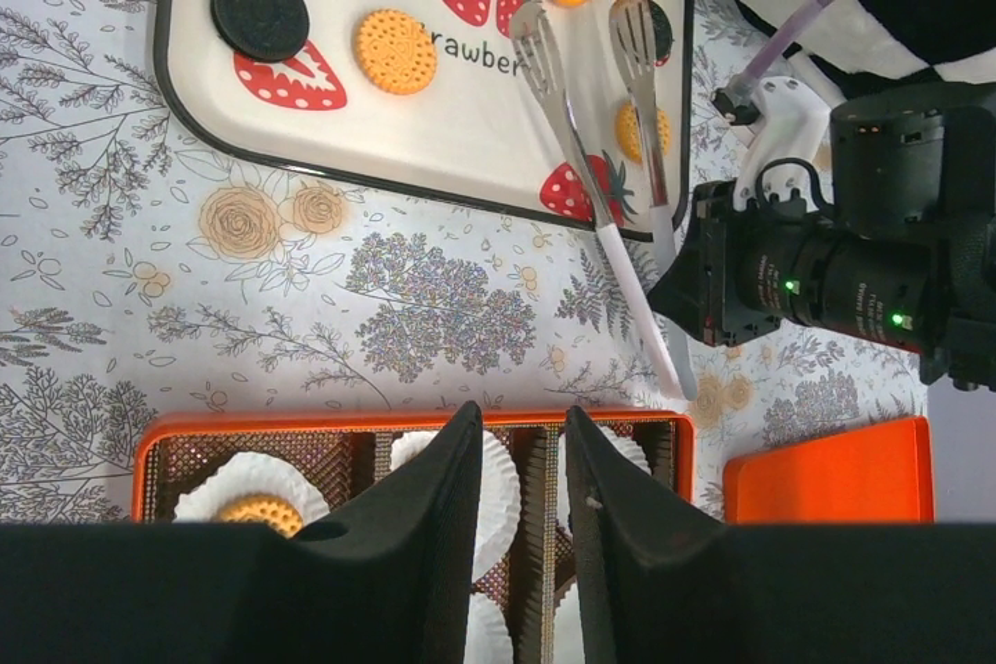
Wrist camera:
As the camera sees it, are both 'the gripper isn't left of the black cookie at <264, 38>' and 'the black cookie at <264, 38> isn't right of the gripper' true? yes
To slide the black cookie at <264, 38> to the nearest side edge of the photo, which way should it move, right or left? left
